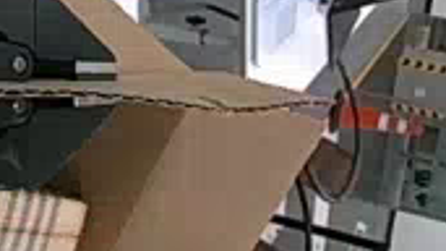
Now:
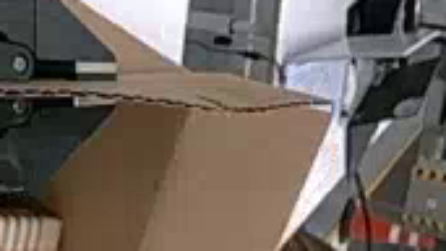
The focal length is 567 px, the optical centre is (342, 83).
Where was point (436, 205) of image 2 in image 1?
[424, 93]
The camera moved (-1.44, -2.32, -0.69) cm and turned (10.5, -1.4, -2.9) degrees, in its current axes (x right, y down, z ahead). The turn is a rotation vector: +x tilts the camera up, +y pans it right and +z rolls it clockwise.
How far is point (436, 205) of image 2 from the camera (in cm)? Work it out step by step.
Same point in image 1: (424, 93)
Lens distortion: small
Corrected for the turn = (424, 93) rotated by (-10.5, 1.4, 2.9) degrees = (437, 203)
Shift in y = 203 - 205 = -2 px, too small to triangulate
Estimated depth ≈ 813.9 cm
